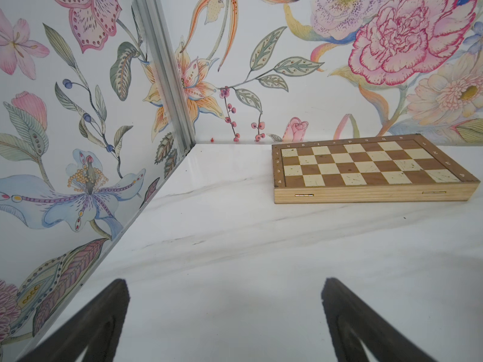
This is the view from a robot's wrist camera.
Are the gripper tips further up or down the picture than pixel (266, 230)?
down

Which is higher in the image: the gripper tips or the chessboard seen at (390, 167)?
the chessboard seen at (390, 167)

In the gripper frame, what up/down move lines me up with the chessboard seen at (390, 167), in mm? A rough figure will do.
down: 30 millimeters

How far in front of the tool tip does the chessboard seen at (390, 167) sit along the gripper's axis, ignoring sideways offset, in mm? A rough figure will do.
approx. 195 millimeters

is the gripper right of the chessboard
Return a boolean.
false

